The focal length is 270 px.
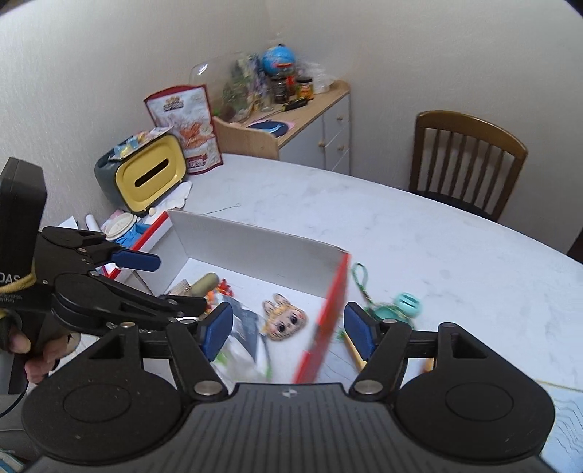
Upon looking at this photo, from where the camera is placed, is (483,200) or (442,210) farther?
(483,200)

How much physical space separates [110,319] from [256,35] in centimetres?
116.3

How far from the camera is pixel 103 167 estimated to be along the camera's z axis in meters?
0.485

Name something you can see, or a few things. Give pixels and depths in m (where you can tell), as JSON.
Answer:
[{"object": "cartoon face charm", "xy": [285, 320], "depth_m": 0.330}, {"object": "teal toy", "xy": [405, 304]}]

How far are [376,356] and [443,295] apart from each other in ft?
1.155

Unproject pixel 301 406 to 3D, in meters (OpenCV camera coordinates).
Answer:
(0.003, 0.035, 0.050)

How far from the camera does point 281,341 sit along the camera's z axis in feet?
1.110

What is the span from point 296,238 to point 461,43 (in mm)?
987

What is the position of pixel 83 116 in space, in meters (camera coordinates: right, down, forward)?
(-0.499, -0.307, 0.471)

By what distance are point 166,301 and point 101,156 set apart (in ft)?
1.979

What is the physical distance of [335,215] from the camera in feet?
1.623

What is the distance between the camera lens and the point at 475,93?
73.1 centimetres

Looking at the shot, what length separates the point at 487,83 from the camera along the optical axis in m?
0.676

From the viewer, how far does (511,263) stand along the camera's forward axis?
36.6 centimetres

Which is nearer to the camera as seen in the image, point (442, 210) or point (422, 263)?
point (422, 263)

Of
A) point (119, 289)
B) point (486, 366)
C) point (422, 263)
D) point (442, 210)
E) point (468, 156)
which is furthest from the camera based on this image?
point (468, 156)

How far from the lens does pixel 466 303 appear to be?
0.337 meters

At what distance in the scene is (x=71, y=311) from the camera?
0.113 meters
